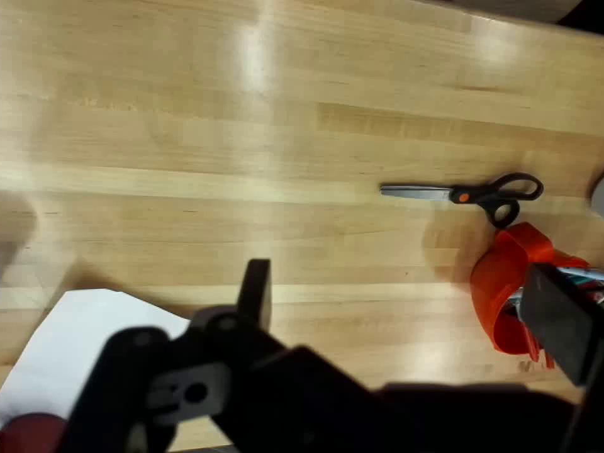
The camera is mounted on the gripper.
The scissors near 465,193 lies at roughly 49.7 cm from the camera.
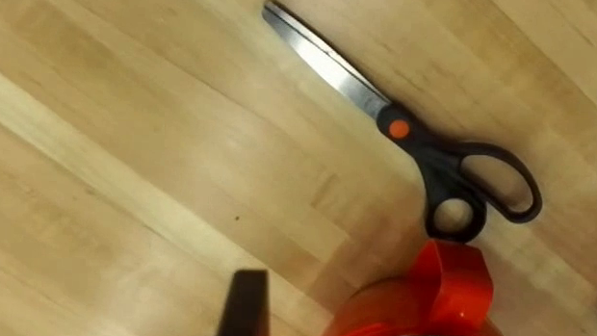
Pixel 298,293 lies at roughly 46.7 cm from the camera.
